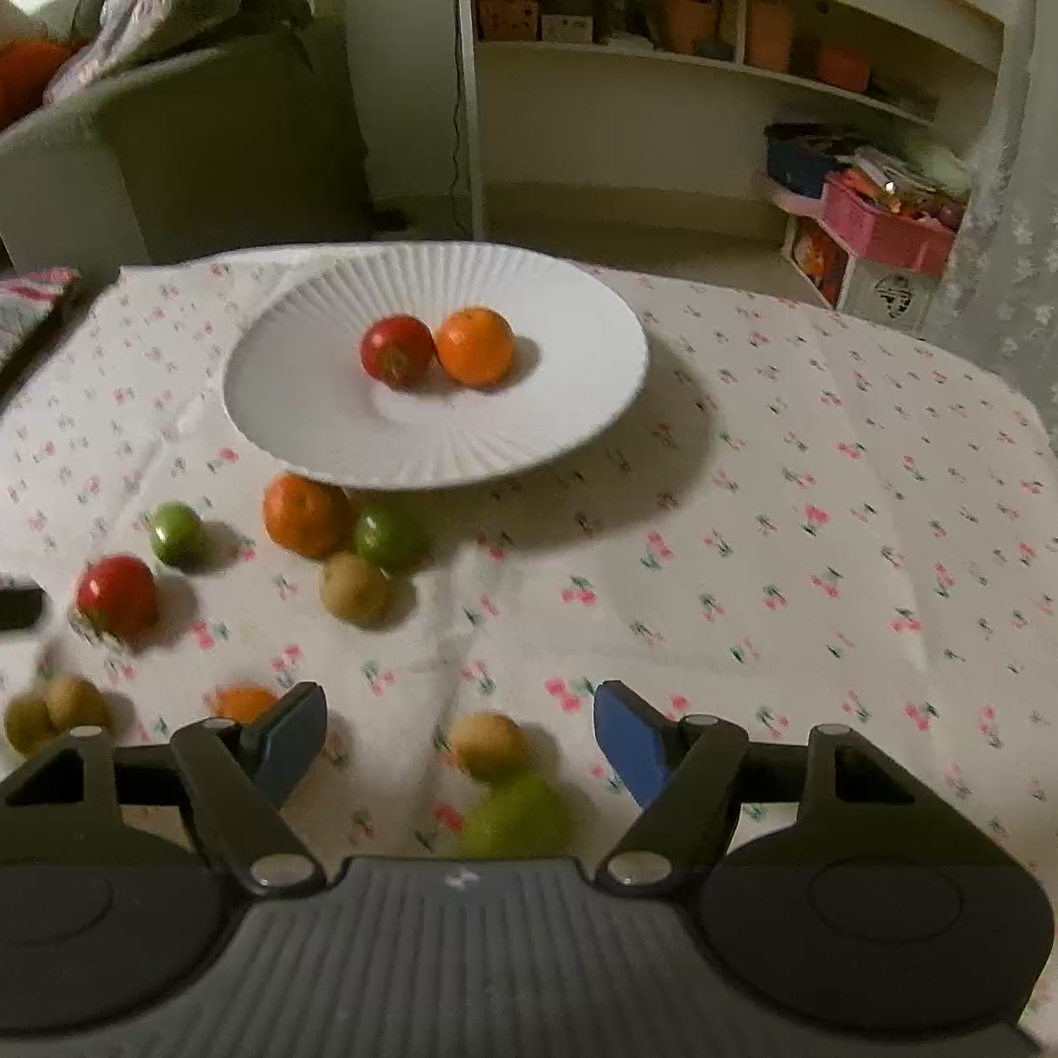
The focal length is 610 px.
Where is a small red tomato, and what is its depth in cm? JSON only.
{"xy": [399, 351], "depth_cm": 29.3}
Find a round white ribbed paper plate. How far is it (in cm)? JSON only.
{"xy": [299, 395], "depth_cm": 29.5}
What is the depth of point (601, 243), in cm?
113.1
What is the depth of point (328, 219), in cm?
86.9
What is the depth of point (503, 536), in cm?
26.1
